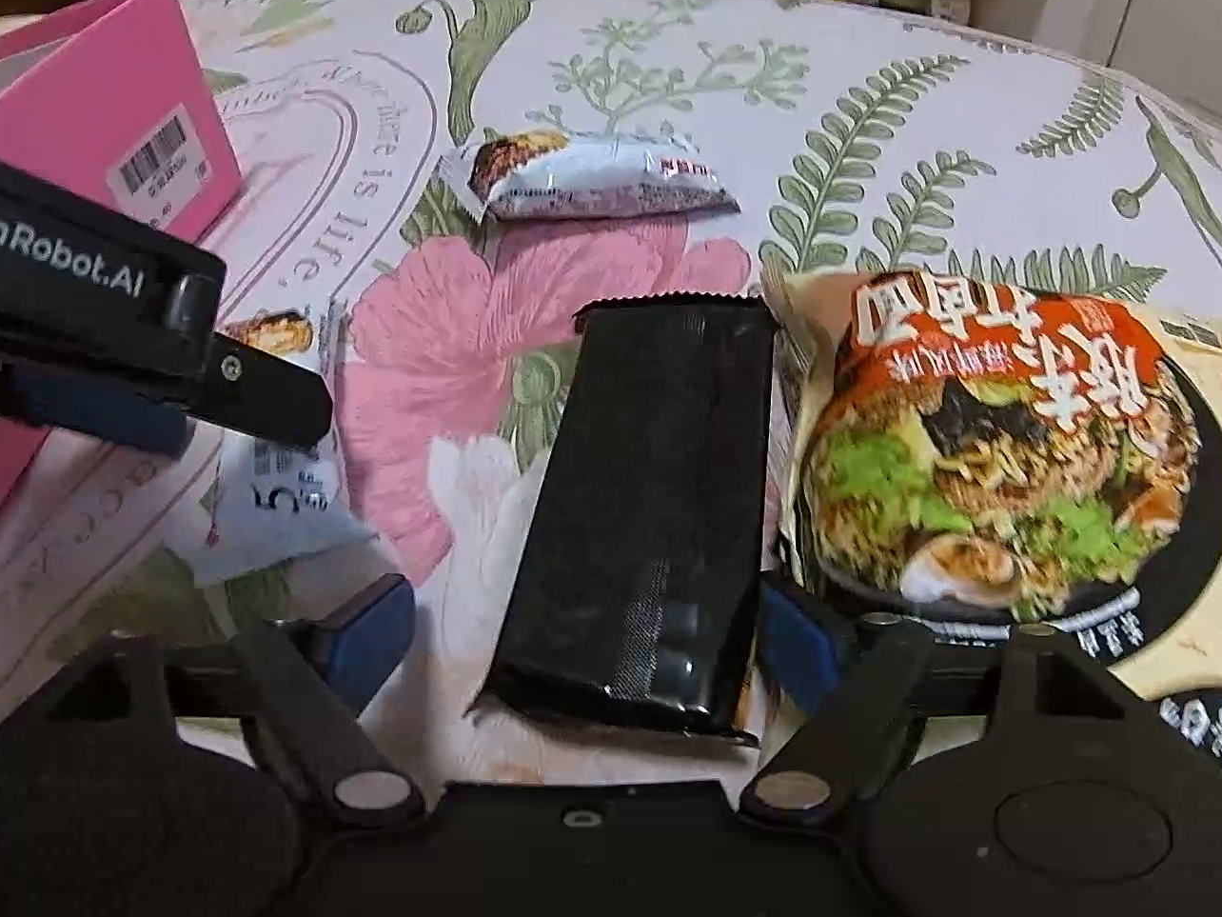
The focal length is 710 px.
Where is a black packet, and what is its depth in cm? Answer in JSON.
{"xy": [652, 500], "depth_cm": 14.7}
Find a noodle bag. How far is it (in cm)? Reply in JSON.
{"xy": [1018, 471], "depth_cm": 13.1}
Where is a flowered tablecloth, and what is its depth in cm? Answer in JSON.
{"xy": [923, 81], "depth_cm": 31.7}
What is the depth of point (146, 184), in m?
0.231
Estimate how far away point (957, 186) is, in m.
0.257
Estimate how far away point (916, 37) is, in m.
0.355
